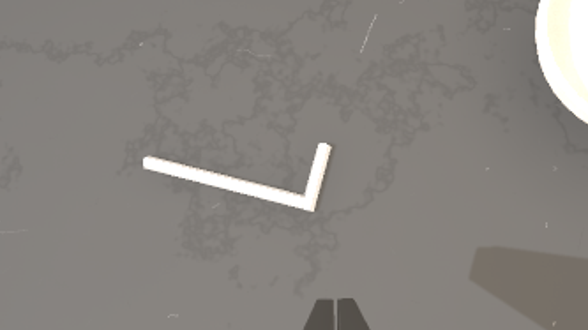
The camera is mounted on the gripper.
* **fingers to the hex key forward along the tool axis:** 8.3 cm
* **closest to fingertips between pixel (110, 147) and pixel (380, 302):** pixel (380, 302)
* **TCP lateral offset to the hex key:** left 3.4 cm
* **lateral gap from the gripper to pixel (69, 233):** left 11.0 cm
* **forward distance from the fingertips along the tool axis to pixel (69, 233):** 8.4 cm
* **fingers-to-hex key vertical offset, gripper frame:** up 1.0 cm
